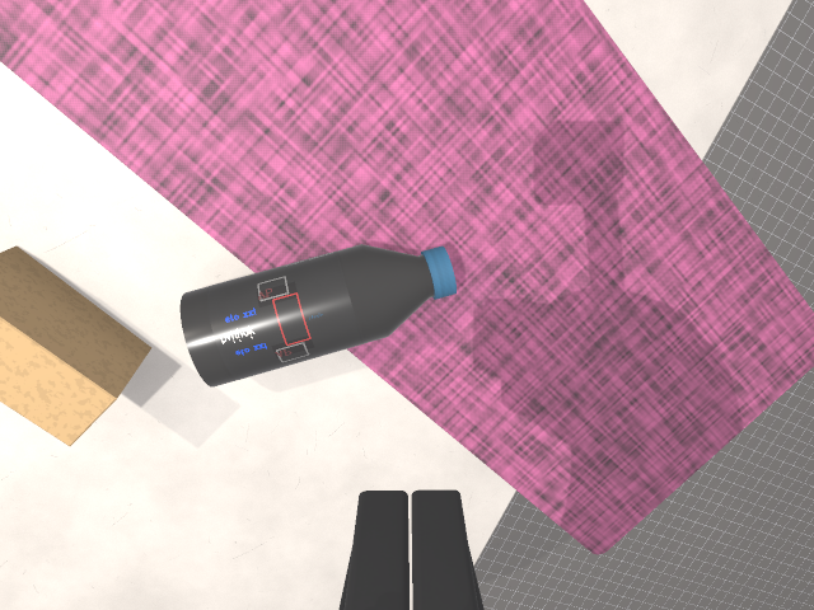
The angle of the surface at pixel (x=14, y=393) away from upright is 90 deg.
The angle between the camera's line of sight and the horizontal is 70 deg.
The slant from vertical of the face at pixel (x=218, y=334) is 73 deg.
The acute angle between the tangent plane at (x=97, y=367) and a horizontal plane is 90 deg.
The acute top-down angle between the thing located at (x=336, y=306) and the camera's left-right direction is 14 deg.
